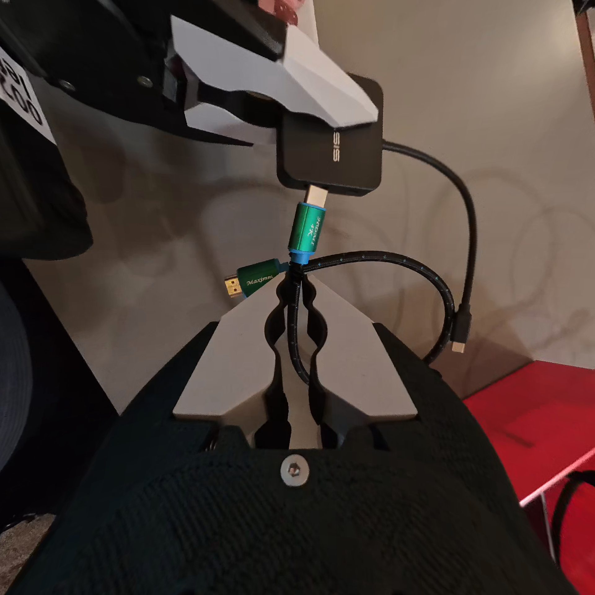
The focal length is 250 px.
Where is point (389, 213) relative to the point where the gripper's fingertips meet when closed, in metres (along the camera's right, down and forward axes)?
(0.088, -0.066, 0.083)

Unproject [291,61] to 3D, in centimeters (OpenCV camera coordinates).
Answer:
(-0.2, -9.5, 10.1)

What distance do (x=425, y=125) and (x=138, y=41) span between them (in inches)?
9.60

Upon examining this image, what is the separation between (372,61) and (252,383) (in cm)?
28.9

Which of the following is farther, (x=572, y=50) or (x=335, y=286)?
(x=572, y=50)

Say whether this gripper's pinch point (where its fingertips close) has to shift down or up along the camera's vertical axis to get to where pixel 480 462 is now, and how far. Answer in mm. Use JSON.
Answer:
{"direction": "down", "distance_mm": 50}

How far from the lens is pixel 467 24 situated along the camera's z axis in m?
0.244

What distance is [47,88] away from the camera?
16.4cm

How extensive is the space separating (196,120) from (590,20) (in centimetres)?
47.1

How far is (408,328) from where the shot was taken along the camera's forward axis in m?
0.250

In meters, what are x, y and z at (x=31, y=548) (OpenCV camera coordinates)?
(-0.851, 0.802, 0.799)

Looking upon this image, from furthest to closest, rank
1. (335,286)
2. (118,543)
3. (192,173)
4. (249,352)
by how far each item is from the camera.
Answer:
(335,286), (192,173), (249,352), (118,543)

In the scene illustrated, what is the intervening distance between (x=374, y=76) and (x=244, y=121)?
16.4 cm

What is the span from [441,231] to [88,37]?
0.907 feet

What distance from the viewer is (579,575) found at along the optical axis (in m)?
0.259

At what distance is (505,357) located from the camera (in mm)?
286

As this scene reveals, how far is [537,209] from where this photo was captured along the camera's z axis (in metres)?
0.284

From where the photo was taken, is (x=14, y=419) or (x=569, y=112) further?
(x=569, y=112)

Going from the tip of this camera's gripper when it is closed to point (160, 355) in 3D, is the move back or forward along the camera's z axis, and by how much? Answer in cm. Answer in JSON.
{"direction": "forward", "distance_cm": 3.8}

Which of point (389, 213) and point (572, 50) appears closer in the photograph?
point (389, 213)

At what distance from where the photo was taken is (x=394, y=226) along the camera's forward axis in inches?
9.38

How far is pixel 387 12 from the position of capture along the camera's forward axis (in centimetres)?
22.2

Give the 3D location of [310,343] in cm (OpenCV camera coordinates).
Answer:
(1.2, 4.1, 22.4)

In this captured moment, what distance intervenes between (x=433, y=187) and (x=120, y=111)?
0.837 feet

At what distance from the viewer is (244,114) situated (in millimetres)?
137

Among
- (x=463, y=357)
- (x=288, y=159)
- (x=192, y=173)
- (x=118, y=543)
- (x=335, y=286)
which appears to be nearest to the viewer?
(x=118, y=543)

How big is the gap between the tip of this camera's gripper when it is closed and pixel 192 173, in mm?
119
